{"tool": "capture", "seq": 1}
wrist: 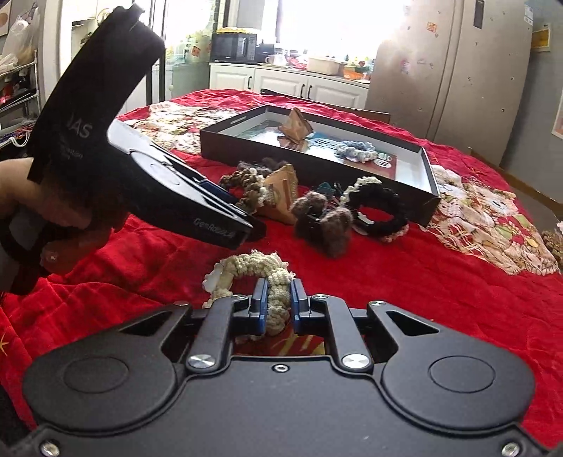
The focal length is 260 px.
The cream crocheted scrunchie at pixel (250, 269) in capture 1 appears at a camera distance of six inches.
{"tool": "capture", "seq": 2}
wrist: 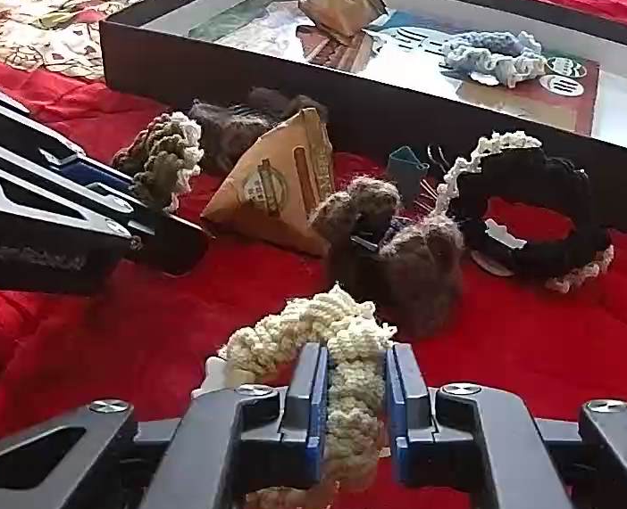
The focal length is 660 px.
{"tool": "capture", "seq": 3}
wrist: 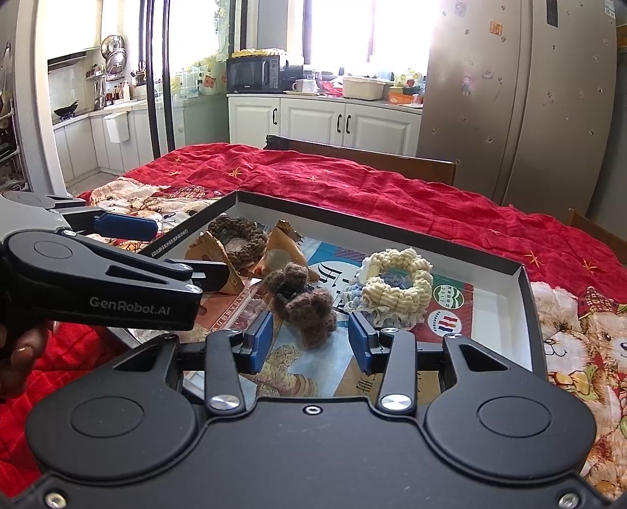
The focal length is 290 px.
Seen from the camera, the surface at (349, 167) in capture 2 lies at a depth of twelve inches.
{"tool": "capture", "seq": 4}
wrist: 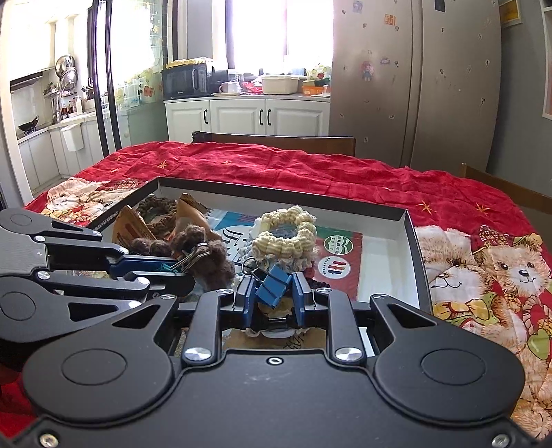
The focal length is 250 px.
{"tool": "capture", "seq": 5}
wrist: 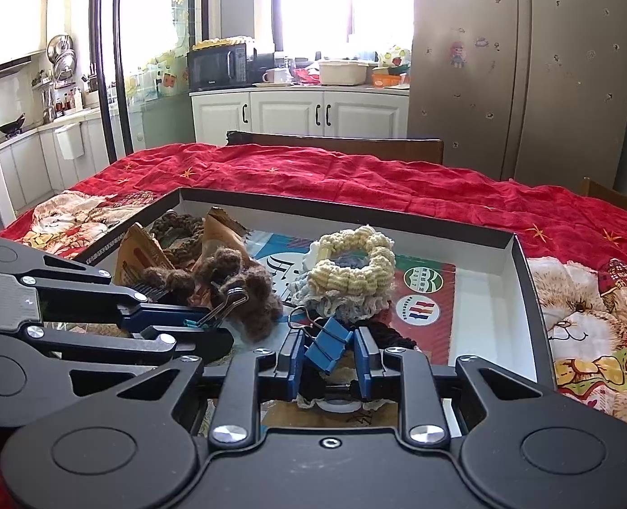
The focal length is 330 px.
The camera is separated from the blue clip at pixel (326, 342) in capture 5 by five inches.
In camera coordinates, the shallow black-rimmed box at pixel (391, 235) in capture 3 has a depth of eleven inches.
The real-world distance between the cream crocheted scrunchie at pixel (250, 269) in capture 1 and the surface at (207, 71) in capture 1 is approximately ninety-eight inches.
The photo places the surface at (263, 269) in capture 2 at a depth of ten inches.
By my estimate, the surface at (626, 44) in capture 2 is seventeen inches from the camera.
